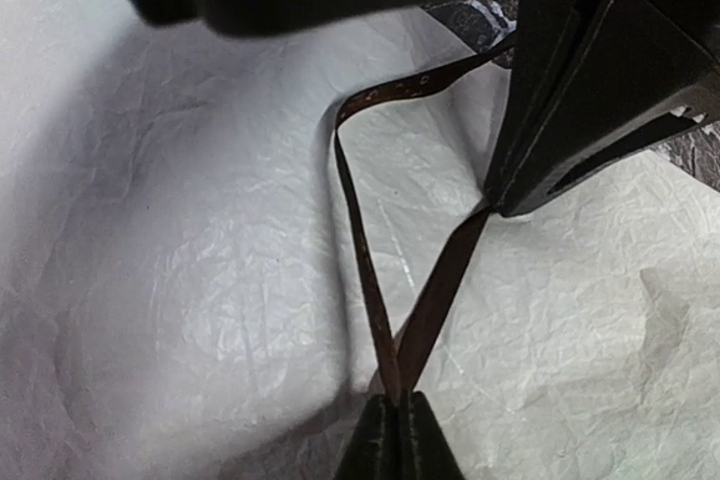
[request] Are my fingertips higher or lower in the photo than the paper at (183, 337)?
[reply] Lower.
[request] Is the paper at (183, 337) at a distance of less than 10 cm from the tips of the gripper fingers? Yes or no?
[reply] Yes
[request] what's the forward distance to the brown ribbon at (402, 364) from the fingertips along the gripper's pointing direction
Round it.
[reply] Approx. 1 cm.
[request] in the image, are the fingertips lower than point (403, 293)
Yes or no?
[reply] Yes.
